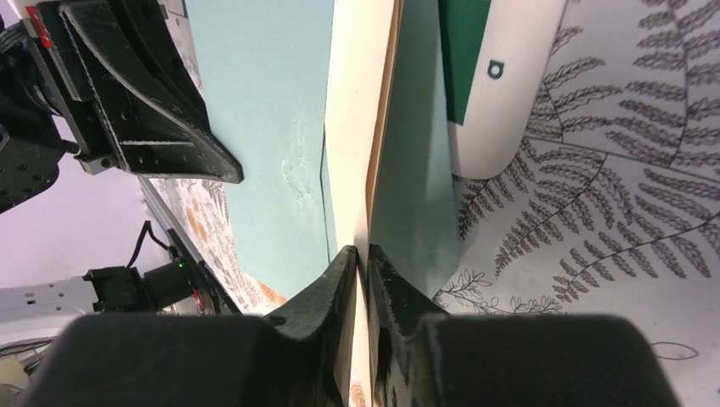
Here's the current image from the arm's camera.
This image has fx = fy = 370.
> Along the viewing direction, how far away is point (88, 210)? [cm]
approximately 73.1cm
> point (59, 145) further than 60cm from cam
no
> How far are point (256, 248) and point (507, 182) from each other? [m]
approximately 0.193m
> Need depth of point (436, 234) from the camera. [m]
approximately 0.146m
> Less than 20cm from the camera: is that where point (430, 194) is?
yes
